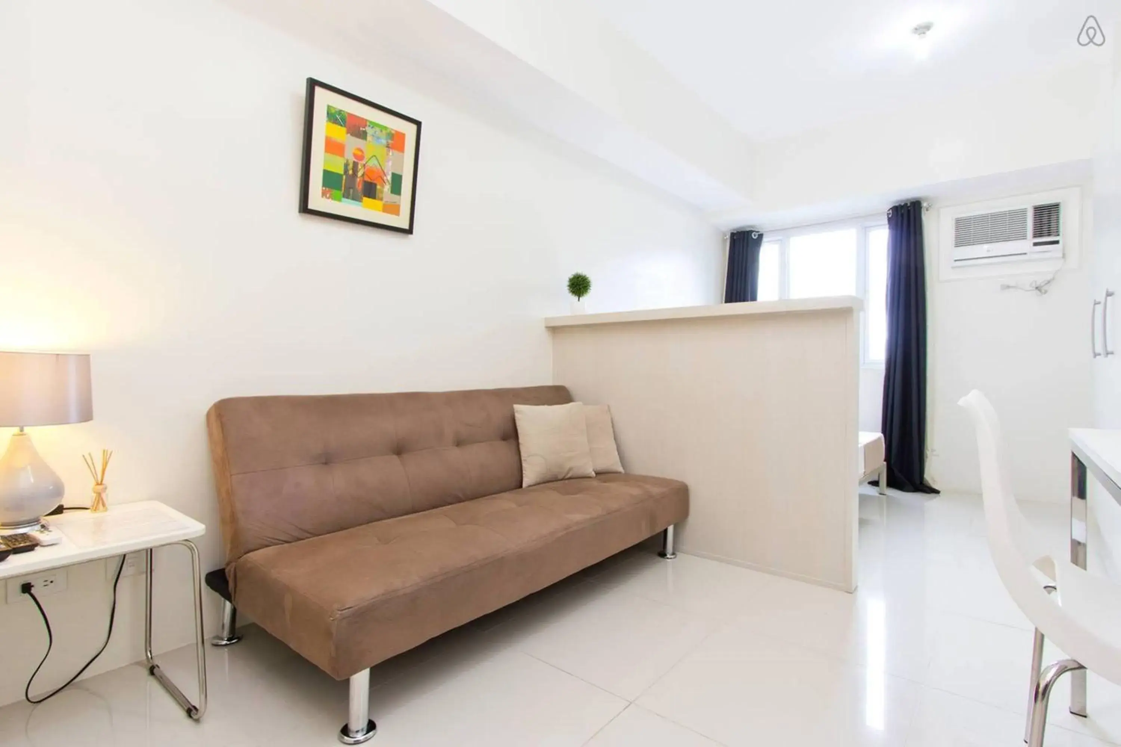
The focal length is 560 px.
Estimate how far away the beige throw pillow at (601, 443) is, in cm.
290.8
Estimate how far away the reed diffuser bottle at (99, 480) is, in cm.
165.3
